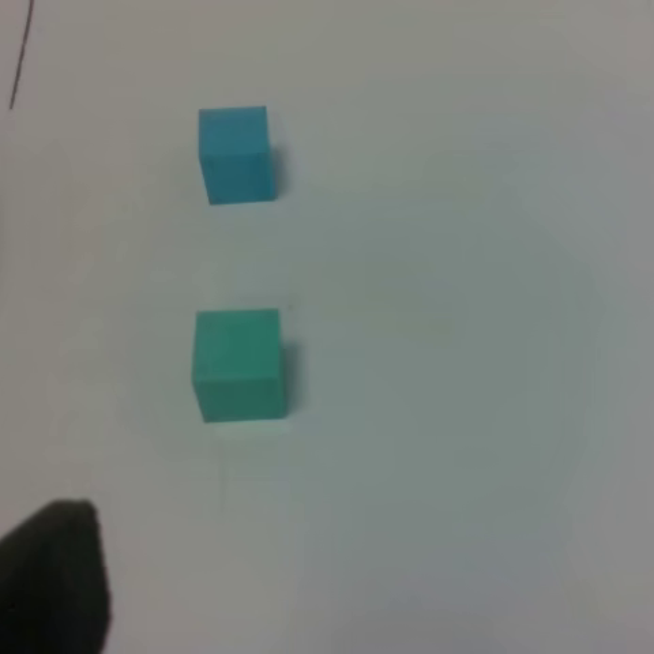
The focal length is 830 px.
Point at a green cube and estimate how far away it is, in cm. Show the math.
Location: (239, 363)
Opposite edges: (236, 311), (241, 421)
Size in pixels = √((241 - 236)² + (421 - 311)²) = 110 px
True size ≈ 5.5 cm
Depth = focal length · true size / size in pixels = 830 · 5.5 / 110 = 41.5 cm
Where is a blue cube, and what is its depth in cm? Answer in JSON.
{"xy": [233, 153], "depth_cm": 47.3}
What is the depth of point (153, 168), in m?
0.53
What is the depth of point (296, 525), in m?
0.38
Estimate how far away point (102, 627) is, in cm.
11.9
